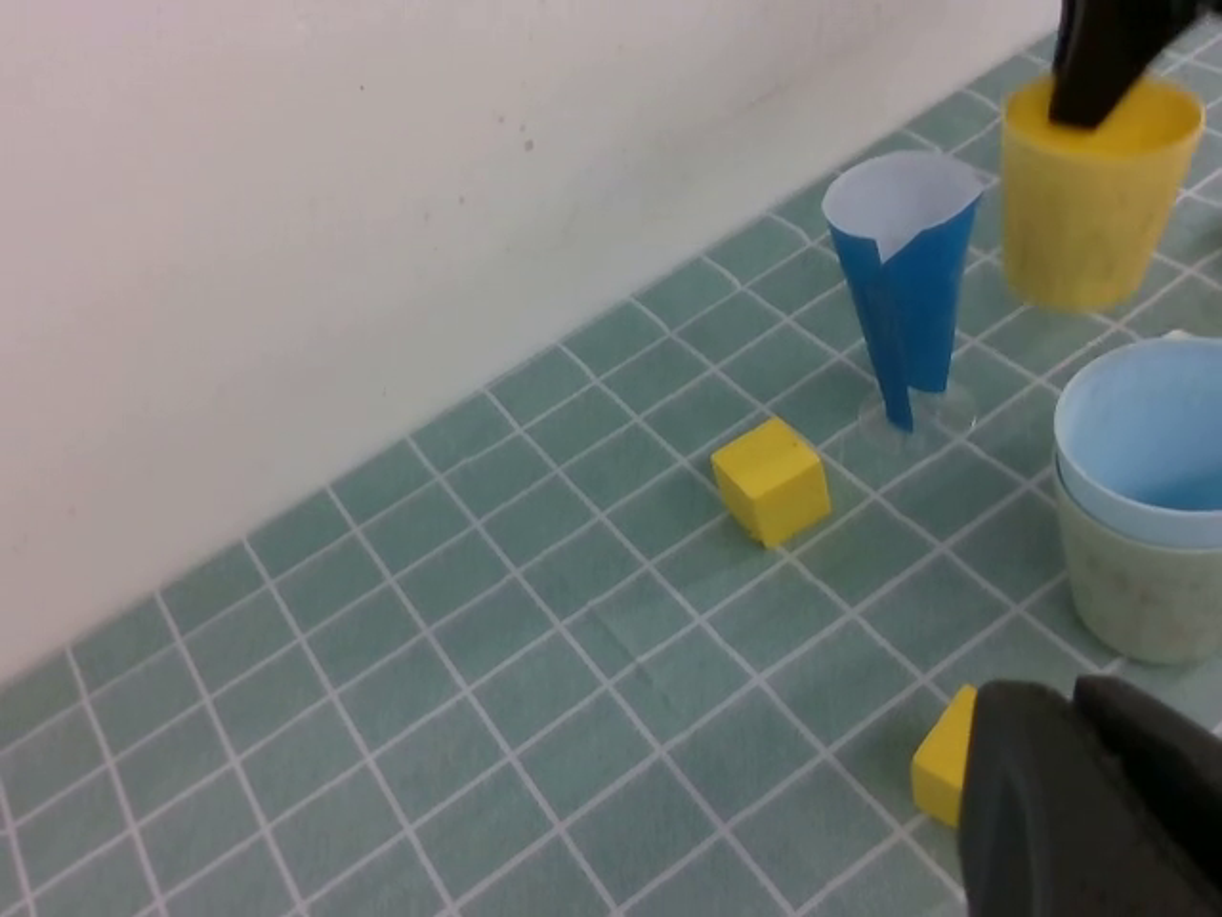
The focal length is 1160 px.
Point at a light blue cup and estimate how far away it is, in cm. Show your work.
Pixel: (1138, 415)
Edge pixels: (1137, 342), (1137, 541)
Size in the image = 541 − 342 = 199 px
Actual size ≈ 7.1 cm
Distance = focal length × actual size / size in the image = 1160 × 7.1 / 199 = 41.4 cm
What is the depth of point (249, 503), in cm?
62.4
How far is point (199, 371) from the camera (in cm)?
57.1
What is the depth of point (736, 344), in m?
0.638
